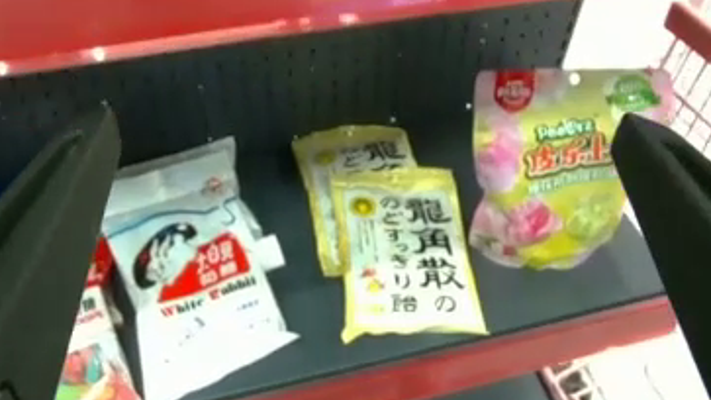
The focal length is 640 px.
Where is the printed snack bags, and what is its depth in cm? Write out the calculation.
Location: (412, 250)
Edge pixels: (341, 257), (468, 247)
Size in pixels = √((468 - 341)² + (257 - 247)²) = 127 px
Physical size ≈ 12.6 cm
Distance from the camera = focal length · physical size / size in pixels = 640 · 12.6 / 127 = 63.5 cm
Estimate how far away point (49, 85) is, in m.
0.620
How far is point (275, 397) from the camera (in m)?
0.554
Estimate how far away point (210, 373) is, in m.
0.552
